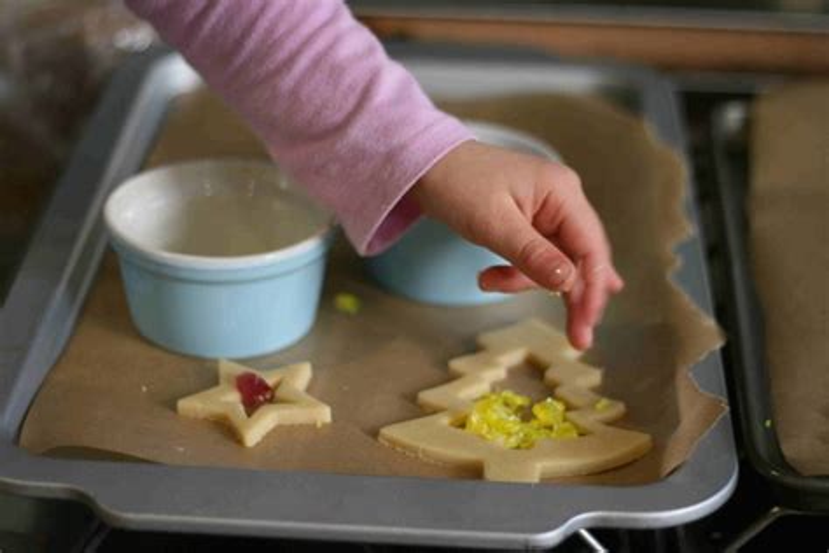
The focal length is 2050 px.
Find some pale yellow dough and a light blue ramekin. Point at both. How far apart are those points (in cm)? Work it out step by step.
Pale yellow dough: pixel (544, 452), depth: about 71.7 cm
Light blue ramekin: pixel (224, 277), depth: about 75.8 cm
Offset in the image plane: about 13.1 cm
Depth offset = 75.8 - 71.7 = 4.1 cm
Distance = sqrt(offset in the image plane^2 + depth offset^2) = sqrt(13.1^2 + 4.1^2) = 13.7 cm
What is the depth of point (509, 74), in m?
0.951
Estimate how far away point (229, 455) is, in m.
0.721
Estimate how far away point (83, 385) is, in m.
0.754
